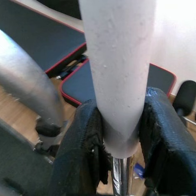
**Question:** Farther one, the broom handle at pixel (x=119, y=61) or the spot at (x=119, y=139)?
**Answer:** the spot at (x=119, y=139)

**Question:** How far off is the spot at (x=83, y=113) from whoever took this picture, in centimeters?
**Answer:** 7.6 centimeters

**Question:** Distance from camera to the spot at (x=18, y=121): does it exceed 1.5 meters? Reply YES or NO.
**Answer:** NO

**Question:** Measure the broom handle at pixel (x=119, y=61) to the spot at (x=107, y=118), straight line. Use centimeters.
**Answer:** 2.8 centimeters

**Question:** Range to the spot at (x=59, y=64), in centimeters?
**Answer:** 50.7 centimeters

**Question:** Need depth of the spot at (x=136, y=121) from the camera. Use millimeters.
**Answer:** 74 millimeters

